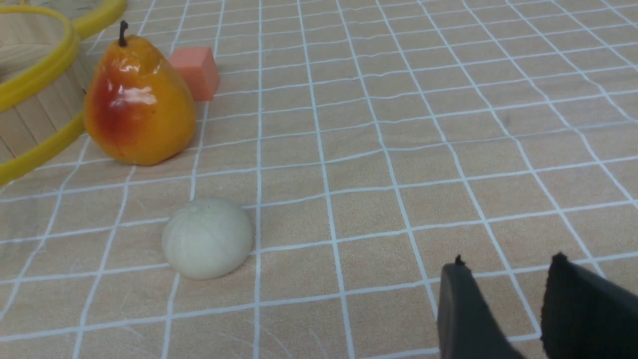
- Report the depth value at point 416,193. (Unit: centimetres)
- 31 cm
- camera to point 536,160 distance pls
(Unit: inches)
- 13 in
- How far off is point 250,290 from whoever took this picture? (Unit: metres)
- 0.26 m
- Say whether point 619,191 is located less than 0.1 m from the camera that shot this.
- no
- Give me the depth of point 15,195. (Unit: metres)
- 0.34 m
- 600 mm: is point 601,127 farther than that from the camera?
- no
